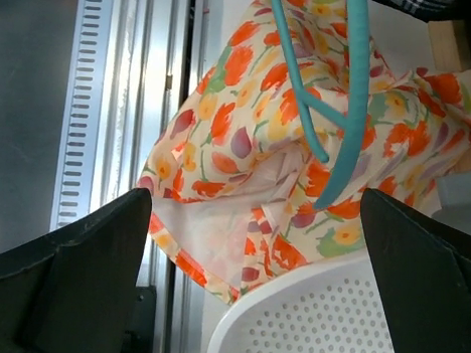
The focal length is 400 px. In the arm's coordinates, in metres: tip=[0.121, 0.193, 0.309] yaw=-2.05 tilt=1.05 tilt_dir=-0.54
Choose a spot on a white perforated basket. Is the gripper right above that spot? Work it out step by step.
White perforated basket: at (312, 328)
Going straight down, the gripper lands at: (233, 211)
Error right in the picture ≈ 0.086 m
Error up in the picture ≈ -0.128 m
Picture right, in the arm's axes = (cos(yaw), sin(yaw)) = (cos(-2.05), sin(-2.05)) = (-0.461, -0.887)
Picture up, in the arm's axes = (-sin(yaw), cos(yaw)) = (0.887, -0.461)
Move = error right · picture right + error up · picture up = 0.086 · (-0.461, -0.887) + (-0.128) · (0.887, -0.461) = (-0.153, -0.017) m
Goal = tip + move = (0.121, 0.193) + (-0.153, -0.017) = (-0.032, 0.176) m
Distance to move = √((-0.153)² + (-0.017)²) = 0.154 m
Lined up (within 0.02 m)? 0.154 ≥ 0.02, so no
